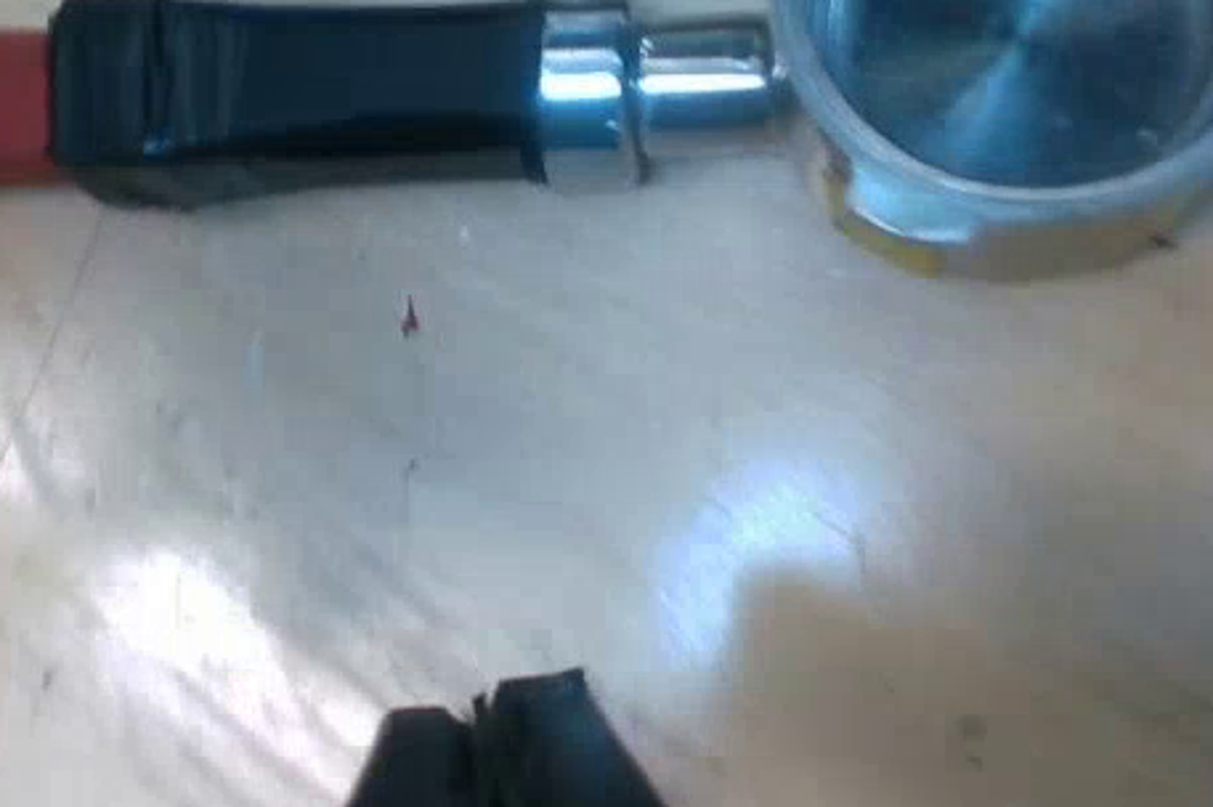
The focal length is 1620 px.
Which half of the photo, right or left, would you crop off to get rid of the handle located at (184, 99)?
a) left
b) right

a)

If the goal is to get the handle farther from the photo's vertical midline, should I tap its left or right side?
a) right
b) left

a)

